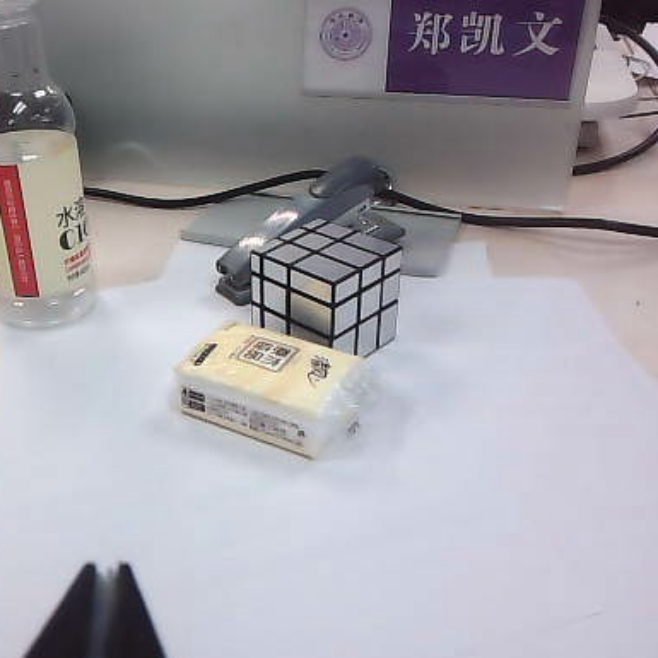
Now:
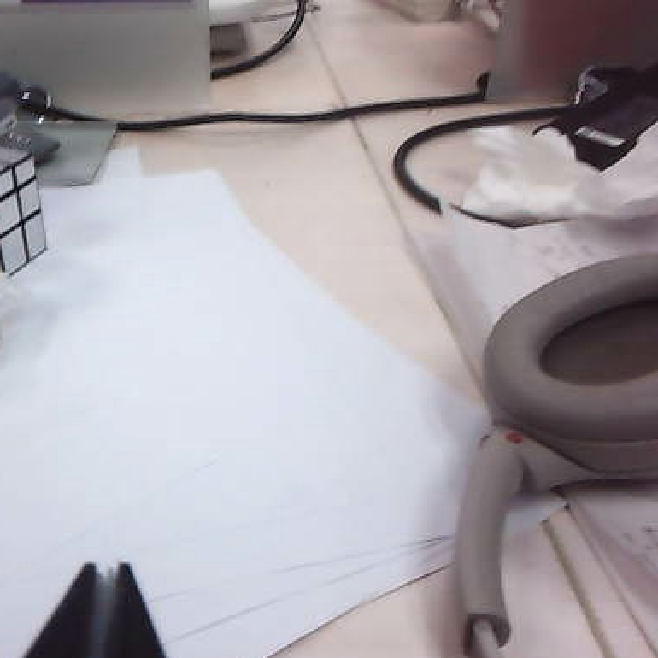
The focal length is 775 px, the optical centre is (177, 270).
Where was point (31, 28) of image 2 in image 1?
[388, 115]
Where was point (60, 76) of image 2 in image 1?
[409, 162]
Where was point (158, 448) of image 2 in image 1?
[535, 583]
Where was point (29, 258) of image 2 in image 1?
[379, 345]
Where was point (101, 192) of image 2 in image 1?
[449, 287]
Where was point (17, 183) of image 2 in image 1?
[384, 274]
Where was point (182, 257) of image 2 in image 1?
[545, 372]
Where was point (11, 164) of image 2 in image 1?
[381, 256]
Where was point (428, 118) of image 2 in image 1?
out of view
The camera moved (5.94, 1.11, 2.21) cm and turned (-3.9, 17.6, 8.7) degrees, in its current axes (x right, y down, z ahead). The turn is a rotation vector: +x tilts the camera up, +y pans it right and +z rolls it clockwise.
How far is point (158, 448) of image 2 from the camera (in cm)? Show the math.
In image 1: (535, 583)
Lens distortion: small
With the camera's turn undone = (535, 583) rotated by (3.9, -17.6, -8.7) degrees = (305, 464)
Parallax in x = 305 − 158 = 147 px
Pixels from centre = 305 − 177 = 128 px
Depth = (focal length × move right − pixels from centre × move ahead) / parallax = (775 × 5.94 − 128 × 2.21) / 147 = (4603.5 − 282.88) / 147 = 4320.62 / 147 = 29.4 cm
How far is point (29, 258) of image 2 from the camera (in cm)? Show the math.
In image 1: (379, 345)
Lens distortion: small
With the camera's turn undone = (379, 345) rotated by (3.9, -17.6, -8.7) degrees = (142, 278)
Parallax in x = 142 − 29 = 113 px
Pixels from centre = 142 − 177 = -35 px
Depth = (focal length × move right − pixels from centre × move ahead) / parallax = (775 × 5.94 − (-35) × 2.21) / 113 = (4603.5 − (-77.35)) / 113 = 4680.85 / 113 = 41.4 cm
